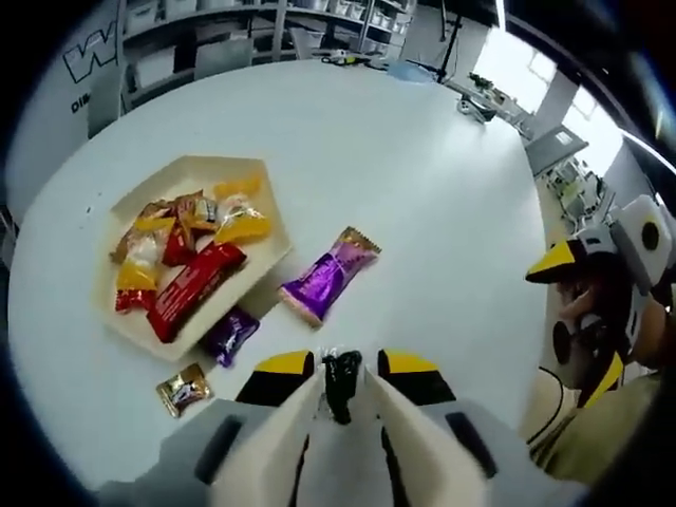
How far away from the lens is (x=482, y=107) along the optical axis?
643 mm

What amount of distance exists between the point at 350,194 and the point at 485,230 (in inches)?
7.19

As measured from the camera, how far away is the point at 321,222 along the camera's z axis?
20.8 centimetres

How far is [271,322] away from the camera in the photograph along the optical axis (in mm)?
149

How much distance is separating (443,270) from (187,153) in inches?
14.41

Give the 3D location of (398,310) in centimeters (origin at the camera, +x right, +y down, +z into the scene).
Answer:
(4.5, 4.5, 17.1)

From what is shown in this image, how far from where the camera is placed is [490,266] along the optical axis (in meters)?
0.215

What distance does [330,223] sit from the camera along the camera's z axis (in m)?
0.209

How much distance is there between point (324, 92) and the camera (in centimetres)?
45.6

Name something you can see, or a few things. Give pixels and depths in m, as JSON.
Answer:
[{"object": "long red bar wrapper", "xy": [190, 292], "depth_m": 0.130}, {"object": "small gold foil sweet", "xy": [182, 389], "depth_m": 0.101}, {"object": "orange-yellow candy packet", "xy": [244, 225], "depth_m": 0.167}, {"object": "small dark purple packet", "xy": [229, 335], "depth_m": 0.130}]

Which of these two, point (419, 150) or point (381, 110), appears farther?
point (381, 110)

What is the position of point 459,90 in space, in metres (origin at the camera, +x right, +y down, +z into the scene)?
(1.511, -2.095, 1.992)

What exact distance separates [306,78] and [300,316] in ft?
2.347

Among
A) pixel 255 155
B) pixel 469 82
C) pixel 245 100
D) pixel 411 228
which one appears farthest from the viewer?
pixel 469 82

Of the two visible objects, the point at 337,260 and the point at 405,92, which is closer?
the point at 337,260

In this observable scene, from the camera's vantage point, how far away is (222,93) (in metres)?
0.413

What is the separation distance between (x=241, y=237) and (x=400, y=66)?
3.831 feet

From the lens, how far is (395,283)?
184 mm
